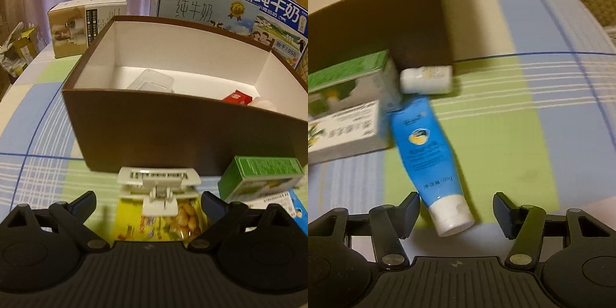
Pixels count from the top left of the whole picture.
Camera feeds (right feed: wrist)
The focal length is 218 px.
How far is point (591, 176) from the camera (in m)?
0.172
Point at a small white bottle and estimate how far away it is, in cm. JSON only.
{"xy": [426, 78], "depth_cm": 20.3}
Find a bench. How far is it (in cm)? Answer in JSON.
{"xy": [515, 124], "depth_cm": 20.2}
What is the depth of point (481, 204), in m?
0.176
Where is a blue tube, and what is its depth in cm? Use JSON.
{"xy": [427, 147], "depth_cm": 18.0}
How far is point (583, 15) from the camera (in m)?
0.259
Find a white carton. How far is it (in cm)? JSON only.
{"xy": [338, 133], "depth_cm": 18.3}
